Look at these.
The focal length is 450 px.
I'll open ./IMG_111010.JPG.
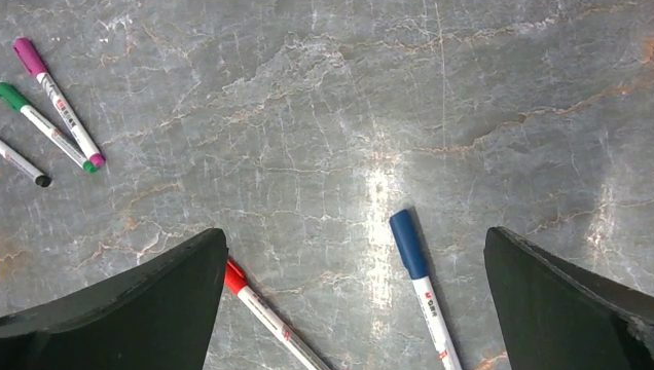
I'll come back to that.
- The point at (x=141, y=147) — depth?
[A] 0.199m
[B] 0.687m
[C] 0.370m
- C
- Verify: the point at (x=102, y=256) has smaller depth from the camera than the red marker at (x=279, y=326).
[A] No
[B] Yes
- A
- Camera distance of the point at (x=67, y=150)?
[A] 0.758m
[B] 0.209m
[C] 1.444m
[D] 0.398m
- D
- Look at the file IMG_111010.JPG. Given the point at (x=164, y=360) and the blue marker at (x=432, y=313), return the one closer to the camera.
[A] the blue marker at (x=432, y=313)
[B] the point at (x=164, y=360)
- B
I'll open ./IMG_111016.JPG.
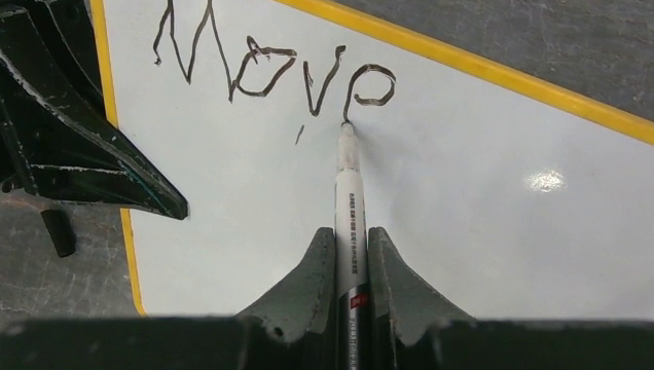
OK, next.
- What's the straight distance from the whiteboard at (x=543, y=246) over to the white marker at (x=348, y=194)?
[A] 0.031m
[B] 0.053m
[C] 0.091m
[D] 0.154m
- C
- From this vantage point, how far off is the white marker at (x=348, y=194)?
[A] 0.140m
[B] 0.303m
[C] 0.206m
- A
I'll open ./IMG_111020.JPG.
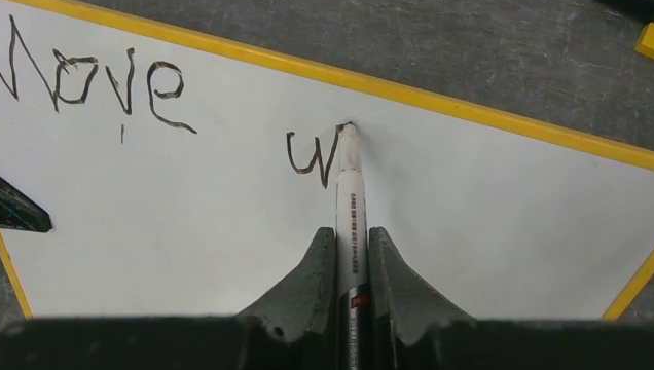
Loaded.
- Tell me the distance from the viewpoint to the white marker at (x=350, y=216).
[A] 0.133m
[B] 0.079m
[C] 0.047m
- A
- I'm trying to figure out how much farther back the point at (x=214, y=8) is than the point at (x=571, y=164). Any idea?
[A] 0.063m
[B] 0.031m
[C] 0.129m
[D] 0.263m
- D
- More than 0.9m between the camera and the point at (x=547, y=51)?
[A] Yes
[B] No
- B
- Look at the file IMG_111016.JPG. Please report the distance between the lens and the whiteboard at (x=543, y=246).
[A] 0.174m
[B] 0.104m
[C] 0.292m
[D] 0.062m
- A
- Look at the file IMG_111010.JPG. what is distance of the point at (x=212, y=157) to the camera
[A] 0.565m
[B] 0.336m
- B
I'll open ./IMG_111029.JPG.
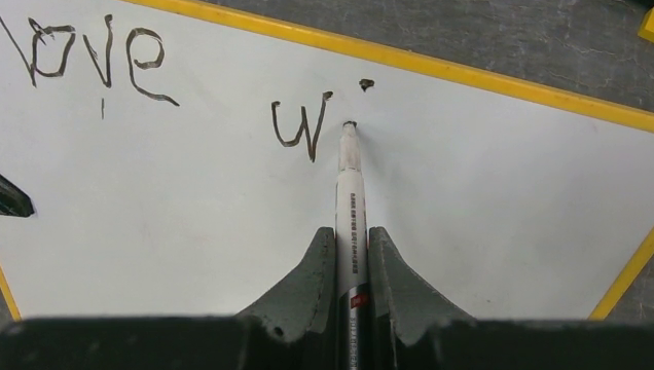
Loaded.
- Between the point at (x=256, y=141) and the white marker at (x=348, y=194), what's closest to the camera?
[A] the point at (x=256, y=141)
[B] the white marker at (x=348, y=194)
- B
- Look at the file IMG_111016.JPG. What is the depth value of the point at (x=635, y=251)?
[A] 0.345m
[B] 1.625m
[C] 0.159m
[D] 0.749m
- C
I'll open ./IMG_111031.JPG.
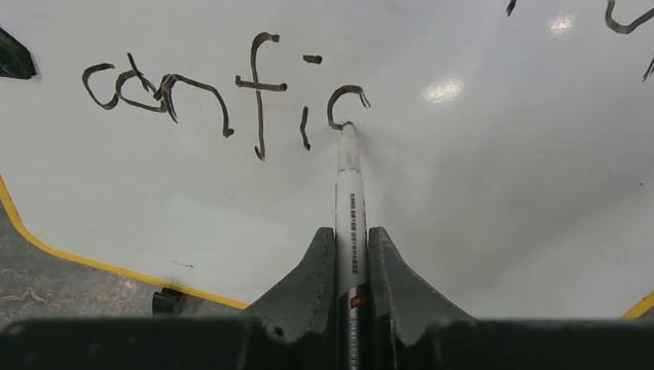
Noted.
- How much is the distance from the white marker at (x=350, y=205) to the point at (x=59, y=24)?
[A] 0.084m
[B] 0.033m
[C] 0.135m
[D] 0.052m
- C
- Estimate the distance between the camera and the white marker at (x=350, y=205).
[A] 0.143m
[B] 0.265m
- A
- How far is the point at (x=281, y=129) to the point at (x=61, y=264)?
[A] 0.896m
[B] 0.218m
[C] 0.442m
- B
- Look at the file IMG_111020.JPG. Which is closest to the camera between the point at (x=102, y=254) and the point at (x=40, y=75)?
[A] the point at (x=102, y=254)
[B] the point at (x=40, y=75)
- B
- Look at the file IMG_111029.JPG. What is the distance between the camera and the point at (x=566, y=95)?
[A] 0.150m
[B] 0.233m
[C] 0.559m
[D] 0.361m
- A
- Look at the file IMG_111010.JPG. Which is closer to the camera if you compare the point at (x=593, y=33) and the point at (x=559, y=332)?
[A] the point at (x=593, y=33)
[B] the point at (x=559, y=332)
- B
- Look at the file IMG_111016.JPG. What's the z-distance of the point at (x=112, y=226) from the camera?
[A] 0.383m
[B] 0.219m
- A
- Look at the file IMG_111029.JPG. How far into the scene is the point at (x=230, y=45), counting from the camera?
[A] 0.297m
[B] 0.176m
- B
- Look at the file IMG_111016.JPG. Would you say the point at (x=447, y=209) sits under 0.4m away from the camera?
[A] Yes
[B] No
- A
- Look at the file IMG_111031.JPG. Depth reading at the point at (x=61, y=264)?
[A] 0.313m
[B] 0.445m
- A
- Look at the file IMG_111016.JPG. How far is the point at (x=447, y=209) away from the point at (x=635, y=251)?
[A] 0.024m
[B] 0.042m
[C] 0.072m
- C
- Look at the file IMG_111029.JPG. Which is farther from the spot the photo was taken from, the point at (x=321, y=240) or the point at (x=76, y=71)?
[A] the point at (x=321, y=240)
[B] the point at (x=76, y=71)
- B
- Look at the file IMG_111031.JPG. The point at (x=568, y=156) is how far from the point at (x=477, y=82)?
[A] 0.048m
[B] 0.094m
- A
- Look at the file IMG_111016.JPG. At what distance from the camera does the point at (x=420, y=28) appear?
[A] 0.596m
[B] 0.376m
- B
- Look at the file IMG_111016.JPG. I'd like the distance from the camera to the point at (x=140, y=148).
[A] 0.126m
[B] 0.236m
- B
